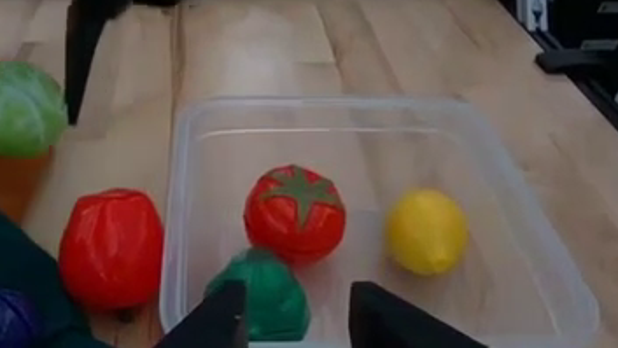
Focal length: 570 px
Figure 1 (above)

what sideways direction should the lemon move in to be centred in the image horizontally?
left
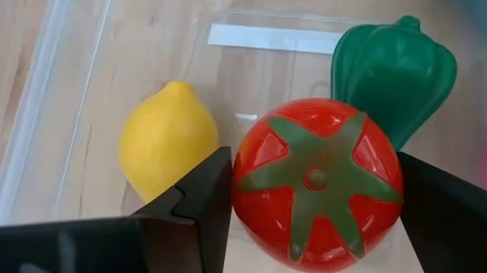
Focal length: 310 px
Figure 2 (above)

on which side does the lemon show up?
left
